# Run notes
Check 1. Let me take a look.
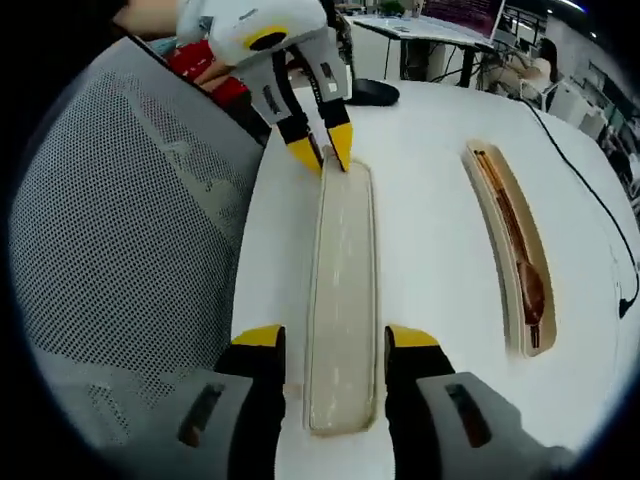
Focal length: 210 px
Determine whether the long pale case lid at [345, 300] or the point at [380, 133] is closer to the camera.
The long pale case lid at [345, 300]
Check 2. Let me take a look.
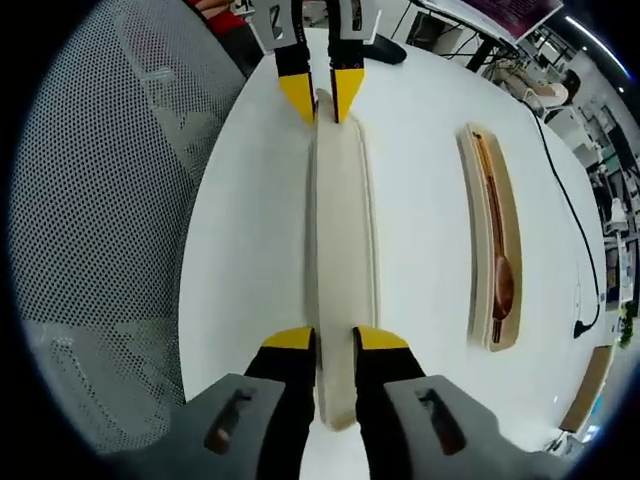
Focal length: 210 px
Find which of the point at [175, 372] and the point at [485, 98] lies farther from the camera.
The point at [485, 98]
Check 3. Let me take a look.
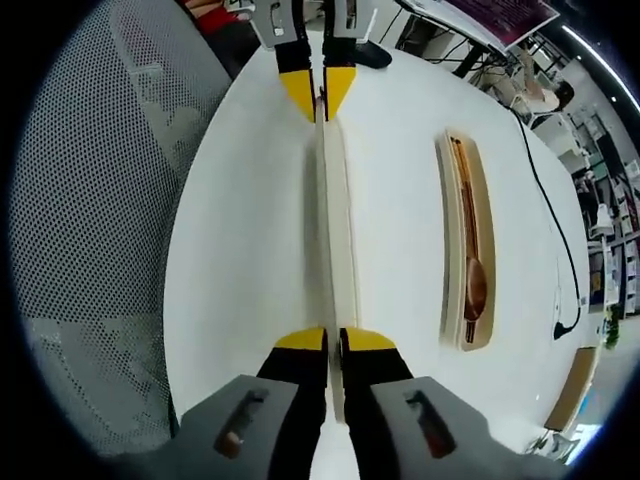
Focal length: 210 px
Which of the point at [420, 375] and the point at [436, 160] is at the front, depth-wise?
The point at [420, 375]
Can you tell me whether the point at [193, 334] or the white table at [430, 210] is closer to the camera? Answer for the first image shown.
The point at [193, 334]
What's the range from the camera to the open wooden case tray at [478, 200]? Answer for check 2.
16.1 cm
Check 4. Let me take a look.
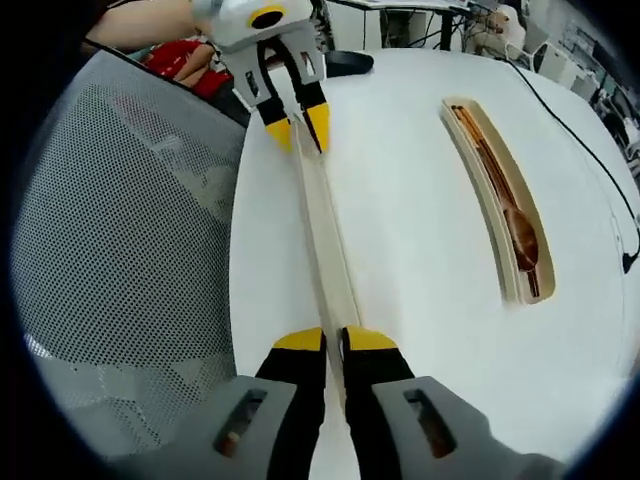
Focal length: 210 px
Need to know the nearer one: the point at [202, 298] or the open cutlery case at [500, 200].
The open cutlery case at [500, 200]
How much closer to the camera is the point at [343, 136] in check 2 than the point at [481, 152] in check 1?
3.8 cm
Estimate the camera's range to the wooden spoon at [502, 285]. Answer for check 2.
13.7 cm
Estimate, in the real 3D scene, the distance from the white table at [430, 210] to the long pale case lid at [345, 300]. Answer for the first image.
11.9 cm
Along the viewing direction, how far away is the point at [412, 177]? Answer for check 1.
20.6 cm
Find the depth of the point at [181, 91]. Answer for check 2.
12.3 cm
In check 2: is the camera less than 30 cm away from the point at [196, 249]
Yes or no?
Yes
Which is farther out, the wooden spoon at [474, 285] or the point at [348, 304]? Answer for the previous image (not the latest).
The wooden spoon at [474, 285]
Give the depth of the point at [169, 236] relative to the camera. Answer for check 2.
14.7 cm
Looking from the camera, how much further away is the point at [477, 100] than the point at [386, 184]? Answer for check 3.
10.3 cm
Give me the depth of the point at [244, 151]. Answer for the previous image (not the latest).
16.7 cm
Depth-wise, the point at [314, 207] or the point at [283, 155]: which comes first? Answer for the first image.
The point at [314, 207]
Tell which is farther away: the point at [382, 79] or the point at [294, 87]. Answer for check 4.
The point at [382, 79]
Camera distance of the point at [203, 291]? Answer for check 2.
13.1 cm
